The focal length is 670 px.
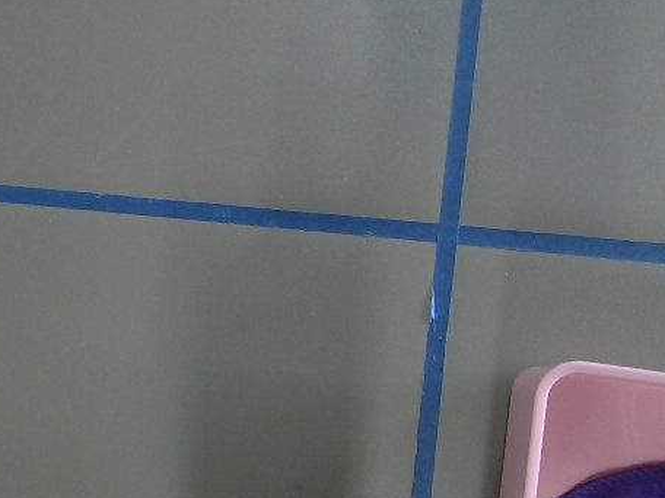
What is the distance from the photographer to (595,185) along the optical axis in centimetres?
34.8

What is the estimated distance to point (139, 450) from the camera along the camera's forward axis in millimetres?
357

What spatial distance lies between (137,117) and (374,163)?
0.134 metres

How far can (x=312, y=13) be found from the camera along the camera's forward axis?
0.369 metres

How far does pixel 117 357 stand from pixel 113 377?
11 millimetres

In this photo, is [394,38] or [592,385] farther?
[394,38]

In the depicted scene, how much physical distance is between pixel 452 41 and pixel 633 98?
0.096 meters

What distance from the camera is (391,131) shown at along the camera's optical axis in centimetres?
36.0

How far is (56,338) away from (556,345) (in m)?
0.267

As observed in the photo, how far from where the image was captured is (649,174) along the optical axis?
0.346m

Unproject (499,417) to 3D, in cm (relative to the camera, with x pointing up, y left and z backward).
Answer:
(-8.5, -8.4, -34.2)

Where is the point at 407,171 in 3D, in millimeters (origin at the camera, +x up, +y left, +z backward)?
(41, -39, -357)

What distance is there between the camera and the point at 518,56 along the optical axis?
35.7 centimetres

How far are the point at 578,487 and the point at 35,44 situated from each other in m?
0.377

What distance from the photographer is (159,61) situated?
1.230 ft

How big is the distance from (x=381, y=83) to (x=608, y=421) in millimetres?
207

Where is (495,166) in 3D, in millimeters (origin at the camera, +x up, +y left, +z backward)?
(42, -84, -353)

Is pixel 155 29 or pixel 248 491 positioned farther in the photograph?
pixel 155 29

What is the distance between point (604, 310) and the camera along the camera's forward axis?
342 millimetres

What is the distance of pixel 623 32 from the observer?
0.353m
